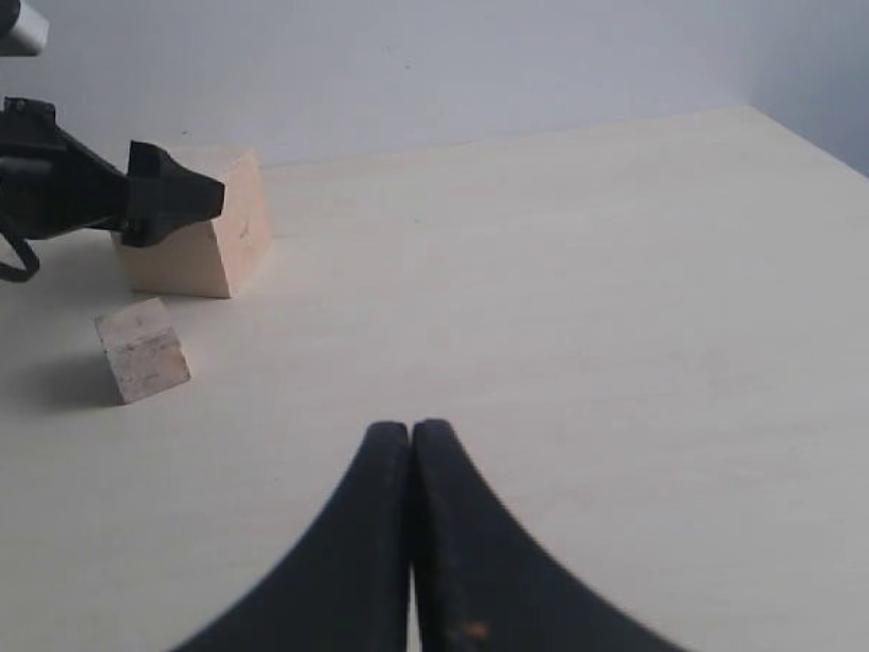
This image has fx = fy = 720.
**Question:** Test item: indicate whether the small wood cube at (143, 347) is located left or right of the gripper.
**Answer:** Left

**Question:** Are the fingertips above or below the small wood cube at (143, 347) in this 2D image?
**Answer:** Below

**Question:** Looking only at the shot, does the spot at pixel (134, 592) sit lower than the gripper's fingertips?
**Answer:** Yes

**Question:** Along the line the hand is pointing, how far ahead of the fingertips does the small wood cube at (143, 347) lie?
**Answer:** 25.2 centimeters

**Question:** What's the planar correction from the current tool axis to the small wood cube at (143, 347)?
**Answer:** Left: 13.8 centimeters, down: 9.9 centimeters

